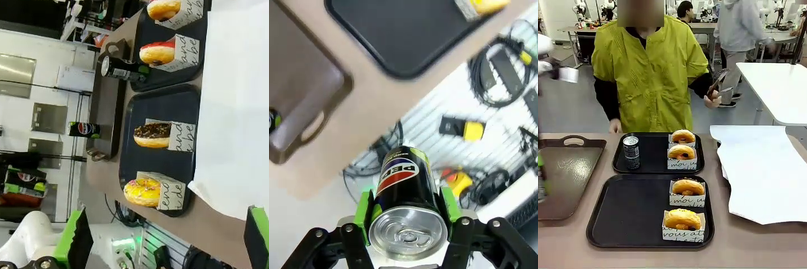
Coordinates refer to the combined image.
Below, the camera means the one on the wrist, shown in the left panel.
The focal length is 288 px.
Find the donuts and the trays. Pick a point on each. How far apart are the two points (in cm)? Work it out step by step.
Donuts: at (144, 192), depth ≈ 55.0 cm
Trays: at (152, 164), depth ≈ 66.5 cm
Offset across the image ≈ 4.4 cm
Depth offset = 66.5 - 55.0 = 11.5 cm
Total distance = sqrt(offset across the image^2 + depth offset^2) = sqrt(4.4^2 + 11.5^2) = 12.3 cm
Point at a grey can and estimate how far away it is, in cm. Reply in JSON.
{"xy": [120, 71], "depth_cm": 68.3}
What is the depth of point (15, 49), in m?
3.584
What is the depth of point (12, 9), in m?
3.585
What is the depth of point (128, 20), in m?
0.926
